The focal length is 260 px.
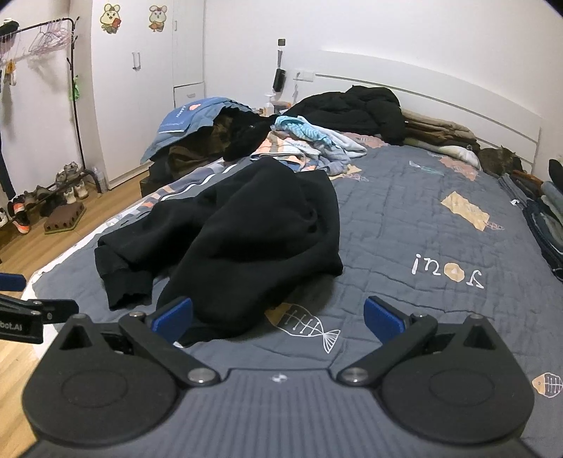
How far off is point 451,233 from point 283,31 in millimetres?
1921

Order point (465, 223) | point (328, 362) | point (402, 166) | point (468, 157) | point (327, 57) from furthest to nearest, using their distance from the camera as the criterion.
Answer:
point (327, 57) → point (468, 157) → point (402, 166) → point (465, 223) → point (328, 362)

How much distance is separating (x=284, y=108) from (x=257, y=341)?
1890 millimetres

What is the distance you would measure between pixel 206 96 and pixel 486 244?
2.494 m

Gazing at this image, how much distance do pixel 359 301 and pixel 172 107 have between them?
222.7 centimetres

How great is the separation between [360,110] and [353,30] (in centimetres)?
72.2

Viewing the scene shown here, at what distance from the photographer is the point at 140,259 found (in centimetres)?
41.3

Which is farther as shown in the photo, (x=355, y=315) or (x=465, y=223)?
(x=465, y=223)

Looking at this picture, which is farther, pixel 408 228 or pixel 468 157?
pixel 468 157

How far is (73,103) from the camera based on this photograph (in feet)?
4.348

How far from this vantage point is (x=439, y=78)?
124.5cm

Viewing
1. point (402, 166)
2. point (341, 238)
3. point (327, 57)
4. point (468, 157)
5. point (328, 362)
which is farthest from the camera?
point (327, 57)

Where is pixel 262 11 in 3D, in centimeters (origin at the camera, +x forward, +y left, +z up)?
(154.9, 13.3, 182.7)

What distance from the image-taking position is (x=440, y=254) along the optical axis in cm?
54.7

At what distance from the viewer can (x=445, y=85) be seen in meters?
1.244

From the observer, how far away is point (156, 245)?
0.421m

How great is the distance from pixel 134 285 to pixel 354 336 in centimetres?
37.4

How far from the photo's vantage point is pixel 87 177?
1661 millimetres

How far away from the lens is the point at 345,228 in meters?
0.608

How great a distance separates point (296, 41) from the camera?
160.5 centimetres

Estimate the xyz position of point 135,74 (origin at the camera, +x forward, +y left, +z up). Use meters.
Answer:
(1.471, 1.076, 1.215)

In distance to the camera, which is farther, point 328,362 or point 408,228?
point 408,228

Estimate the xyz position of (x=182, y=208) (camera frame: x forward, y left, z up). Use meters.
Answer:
(0.446, 0.173, 0.050)
